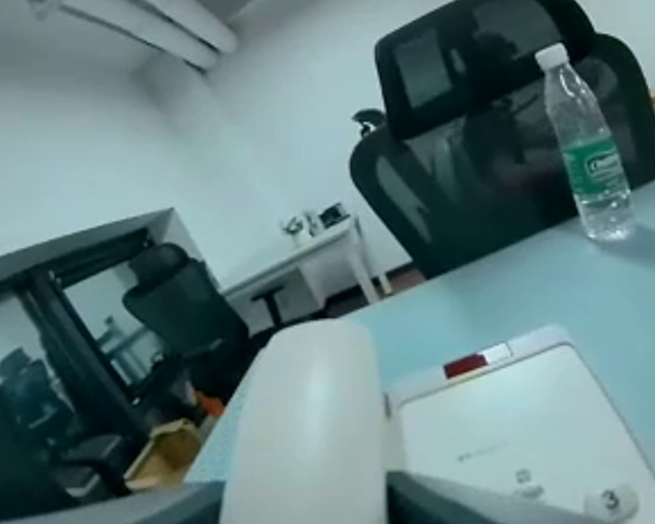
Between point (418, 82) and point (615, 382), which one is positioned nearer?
point (615, 382)

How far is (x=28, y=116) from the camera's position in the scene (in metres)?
1.369

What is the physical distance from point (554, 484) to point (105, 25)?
317.3cm

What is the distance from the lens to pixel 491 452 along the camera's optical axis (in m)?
0.132

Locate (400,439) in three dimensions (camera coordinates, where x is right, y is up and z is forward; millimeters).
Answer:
(39, -92, 162)

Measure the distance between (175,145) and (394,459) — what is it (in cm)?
299.7

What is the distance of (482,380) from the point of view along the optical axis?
168 mm

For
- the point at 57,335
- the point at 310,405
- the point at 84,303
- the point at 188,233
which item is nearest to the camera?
the point at 310,405

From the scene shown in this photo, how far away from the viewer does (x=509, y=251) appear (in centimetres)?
46.8

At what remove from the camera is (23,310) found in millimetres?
1314

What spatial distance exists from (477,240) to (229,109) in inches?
108.44

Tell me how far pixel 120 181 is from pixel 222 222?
967mm

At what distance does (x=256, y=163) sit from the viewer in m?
2.748

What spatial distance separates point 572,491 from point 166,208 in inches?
94.72

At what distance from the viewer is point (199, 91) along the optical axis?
267.1cm

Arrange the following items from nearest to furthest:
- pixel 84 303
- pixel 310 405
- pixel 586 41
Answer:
pixel 310 405 → pixel 586 41 → pixel 84 303

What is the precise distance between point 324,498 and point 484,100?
57.0 centimetres

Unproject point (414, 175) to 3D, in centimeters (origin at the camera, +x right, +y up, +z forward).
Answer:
(13.9, 14.1, 54.1)

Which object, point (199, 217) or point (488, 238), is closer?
point (488, 238)

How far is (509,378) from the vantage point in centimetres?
16.0

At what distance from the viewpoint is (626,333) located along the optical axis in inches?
8.71

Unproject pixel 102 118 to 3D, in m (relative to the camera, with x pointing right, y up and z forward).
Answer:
(-1.453, 0.984, 1.942)

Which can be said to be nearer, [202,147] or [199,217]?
[199,217]
